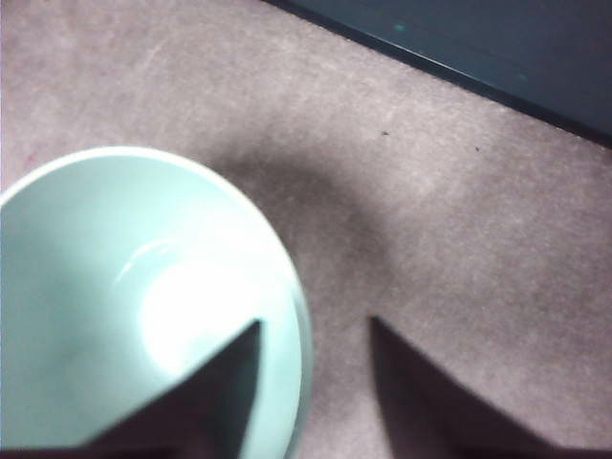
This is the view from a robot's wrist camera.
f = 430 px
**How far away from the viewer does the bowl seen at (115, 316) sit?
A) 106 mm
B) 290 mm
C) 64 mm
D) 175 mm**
D

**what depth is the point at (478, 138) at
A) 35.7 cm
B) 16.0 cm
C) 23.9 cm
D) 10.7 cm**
B

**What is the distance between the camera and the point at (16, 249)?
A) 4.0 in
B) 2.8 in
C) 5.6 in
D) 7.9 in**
C

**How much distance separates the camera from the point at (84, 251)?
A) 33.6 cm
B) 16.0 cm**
B

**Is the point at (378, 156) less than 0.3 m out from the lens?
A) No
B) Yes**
B

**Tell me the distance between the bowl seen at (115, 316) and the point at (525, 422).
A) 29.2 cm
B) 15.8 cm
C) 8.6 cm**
B

